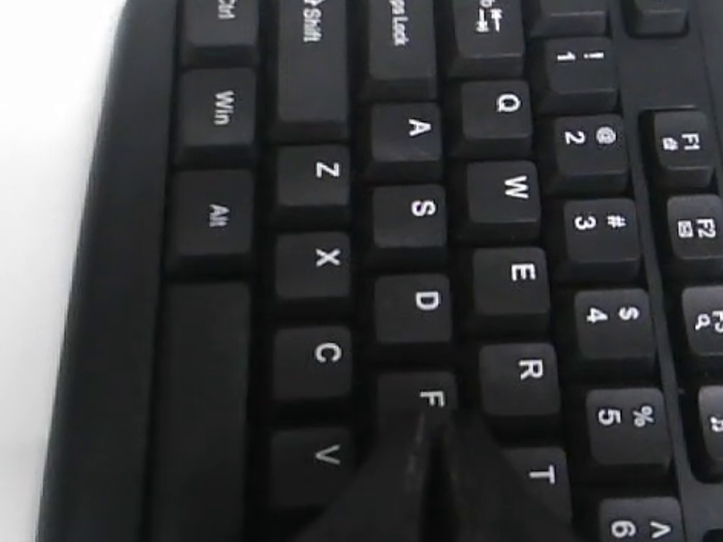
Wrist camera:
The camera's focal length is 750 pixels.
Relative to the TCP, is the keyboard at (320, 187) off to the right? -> No
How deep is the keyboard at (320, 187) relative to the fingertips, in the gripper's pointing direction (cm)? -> About 4.8 centimeters
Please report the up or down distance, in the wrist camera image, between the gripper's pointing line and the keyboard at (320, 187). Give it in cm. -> 4.1 centimeters up
